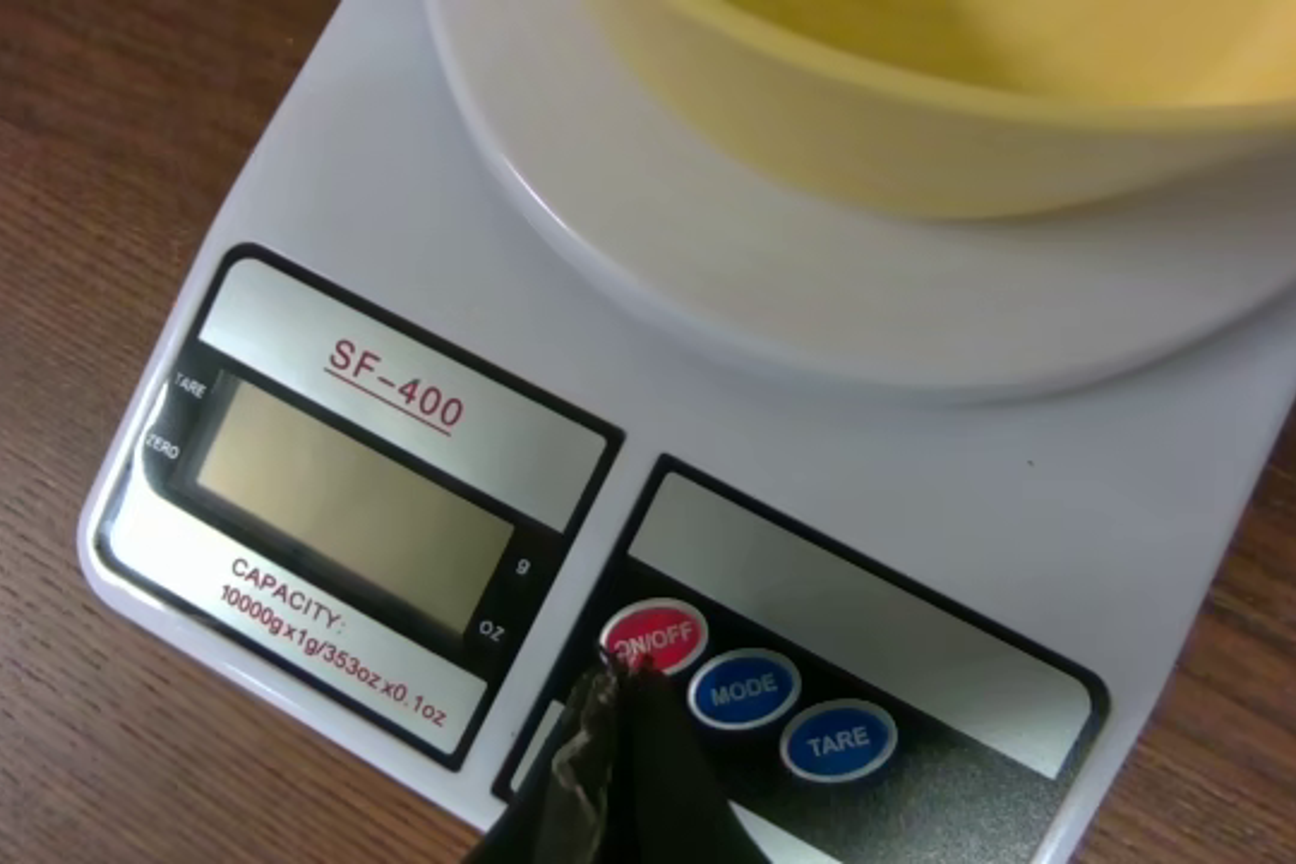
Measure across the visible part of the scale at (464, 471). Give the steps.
Real span ≈ 15.9 cm
Edges: (155, 356), (1234, 523)
Span in the image = √((1234 - 155)² + (523 - 356)²) = 1092 px
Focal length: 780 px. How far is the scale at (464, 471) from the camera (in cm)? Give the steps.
Depth = focal length · real span / span in the image = 780 · 15.9 / 1092 = 11.4 cm
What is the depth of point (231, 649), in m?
0.120
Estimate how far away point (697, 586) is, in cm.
10.9
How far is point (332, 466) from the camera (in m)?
0.117
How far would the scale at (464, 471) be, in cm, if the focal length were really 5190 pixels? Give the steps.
Depth = focal length · real span / span in the image = 5190 · 15.9 / 1092 = 75.6 cm
